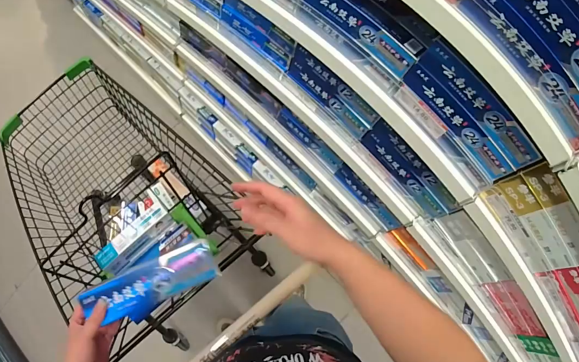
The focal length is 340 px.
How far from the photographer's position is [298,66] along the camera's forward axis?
689 millimetres

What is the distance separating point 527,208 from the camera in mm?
440

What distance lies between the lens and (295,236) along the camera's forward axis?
387 millimetres

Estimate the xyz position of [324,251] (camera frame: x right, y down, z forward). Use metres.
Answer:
(0.042, 0.083, 0.389)

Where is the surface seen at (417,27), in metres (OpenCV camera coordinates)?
(0.206, -0.258, 0.479)

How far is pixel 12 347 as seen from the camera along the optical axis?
1008 millimetres

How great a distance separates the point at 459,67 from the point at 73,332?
673 mm

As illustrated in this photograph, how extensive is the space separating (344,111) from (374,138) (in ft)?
0.273

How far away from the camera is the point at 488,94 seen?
385 millimetres

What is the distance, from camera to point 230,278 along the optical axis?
1252 millimetres

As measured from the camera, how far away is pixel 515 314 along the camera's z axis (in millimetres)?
604

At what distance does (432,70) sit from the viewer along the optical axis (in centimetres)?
43.9

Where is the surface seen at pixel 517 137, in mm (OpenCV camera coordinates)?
(319, -75, 391)

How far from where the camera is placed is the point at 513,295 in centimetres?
58.6
